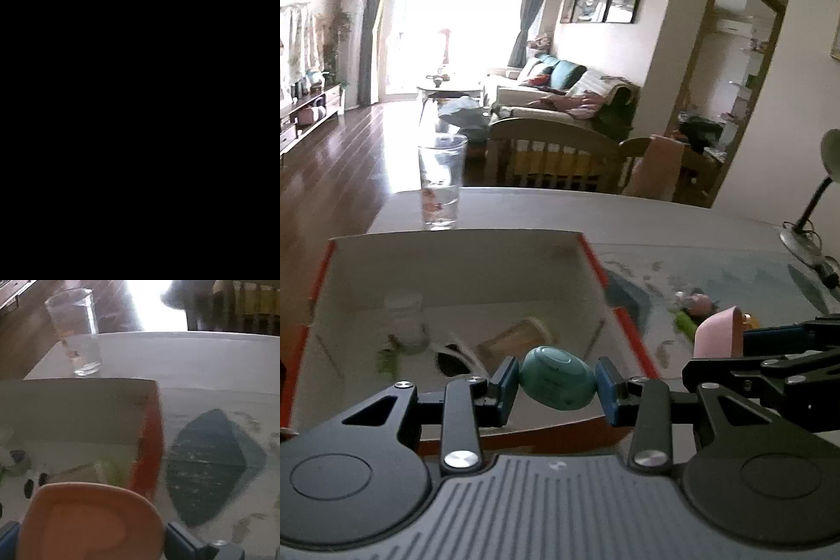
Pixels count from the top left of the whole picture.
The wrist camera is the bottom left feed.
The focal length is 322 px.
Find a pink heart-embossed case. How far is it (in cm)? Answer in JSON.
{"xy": [89, 547], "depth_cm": 12.7}
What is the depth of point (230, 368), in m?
0.493
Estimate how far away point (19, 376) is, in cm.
209.8
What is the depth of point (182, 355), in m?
0.545
